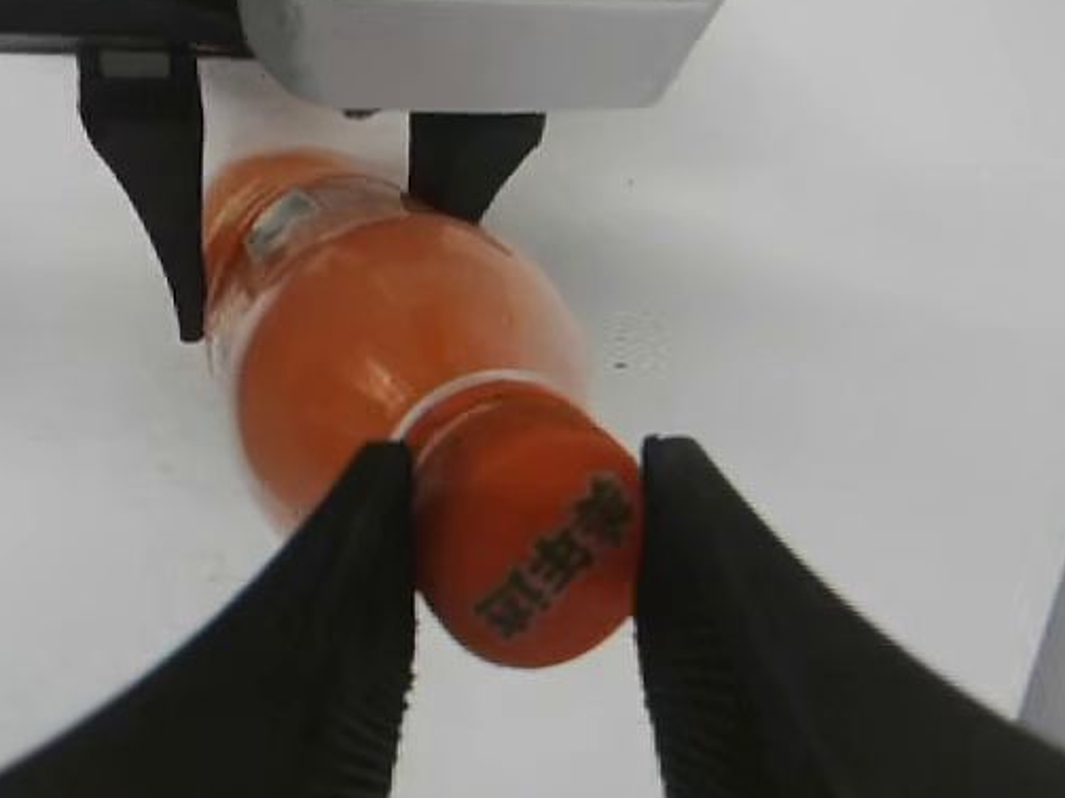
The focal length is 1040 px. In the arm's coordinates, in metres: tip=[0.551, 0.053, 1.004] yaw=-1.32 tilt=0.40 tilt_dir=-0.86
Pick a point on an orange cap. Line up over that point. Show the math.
Orange cap: at (538, 547)
Going straight down, the gripper lands at: (530, 523)
Offset right in the picture ≈ -0.001 m
Offset up in the picture ≈ 0.001 m
Picture right, in the arm's axes = (cos(yaw), sin(yaw)) = (cos(-1.32), sin(-1.32)) = (0.248, -0.969)
Picture up, in the arm's axes = (-sin(yaw), cos(yaw)) = (0.969, 0.248)
Move = offset right × picture right + offset up × picture up = -0.001 × (0.248, -0.969) + 0.001 × (0.969, 0.248) = (0.001, 0.001) m
Goal = tip + move = (0.551, 0.053) + (0.001, 0.001) = (0.552, 0.054) m
Length of the move = √(0.001² + 0.001²) = 0.001 m
Lined up before moving (within 0.02 m)? 0.001 < 0.02, so yes
